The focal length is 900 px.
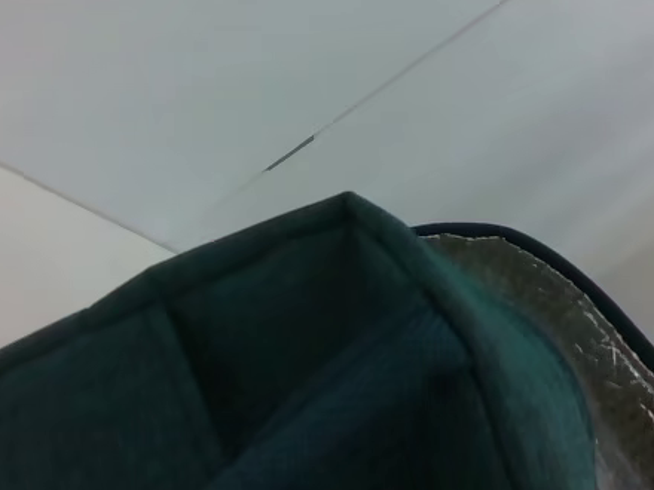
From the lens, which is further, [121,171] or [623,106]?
[623,106]

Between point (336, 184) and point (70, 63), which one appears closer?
point (70, 63)

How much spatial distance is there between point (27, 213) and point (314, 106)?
0.215 m

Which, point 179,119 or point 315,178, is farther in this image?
point 315,178

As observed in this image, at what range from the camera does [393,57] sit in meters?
0.632

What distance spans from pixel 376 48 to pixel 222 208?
176 mm

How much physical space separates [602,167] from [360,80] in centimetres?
58.2

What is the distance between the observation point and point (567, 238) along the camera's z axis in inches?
52.58

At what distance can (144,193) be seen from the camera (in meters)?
0.619

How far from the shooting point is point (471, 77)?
0.724 m

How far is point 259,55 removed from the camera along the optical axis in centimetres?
54.8

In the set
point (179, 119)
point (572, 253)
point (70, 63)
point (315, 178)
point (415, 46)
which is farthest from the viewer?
point (572, 253)

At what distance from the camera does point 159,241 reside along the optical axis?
2.267ft

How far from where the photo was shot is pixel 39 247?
0.504 m

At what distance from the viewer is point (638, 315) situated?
5.685ft

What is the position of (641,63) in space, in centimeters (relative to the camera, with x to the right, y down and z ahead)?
(30.5, -17.7, 89.2)

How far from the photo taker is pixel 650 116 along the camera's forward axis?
1.052 m

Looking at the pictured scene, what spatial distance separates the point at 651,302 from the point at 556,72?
3.435 ft

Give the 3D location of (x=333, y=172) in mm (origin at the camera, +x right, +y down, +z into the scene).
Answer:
(5, -59, 740)

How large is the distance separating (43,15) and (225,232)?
32.2cm

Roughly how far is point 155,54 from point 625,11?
0.450m

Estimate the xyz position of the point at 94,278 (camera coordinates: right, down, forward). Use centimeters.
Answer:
(-14.2, 2.0, 55.0)

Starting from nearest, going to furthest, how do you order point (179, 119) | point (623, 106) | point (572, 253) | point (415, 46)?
1. point (179, 119)
2. point (415, 46)
3. point (623, 106)
4. point (572, 253)
